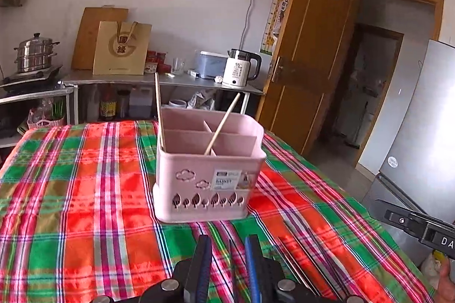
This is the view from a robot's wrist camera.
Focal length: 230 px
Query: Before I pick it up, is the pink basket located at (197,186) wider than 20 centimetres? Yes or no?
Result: No
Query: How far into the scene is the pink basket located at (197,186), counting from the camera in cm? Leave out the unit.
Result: 30.6
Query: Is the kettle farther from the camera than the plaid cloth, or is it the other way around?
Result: kettle
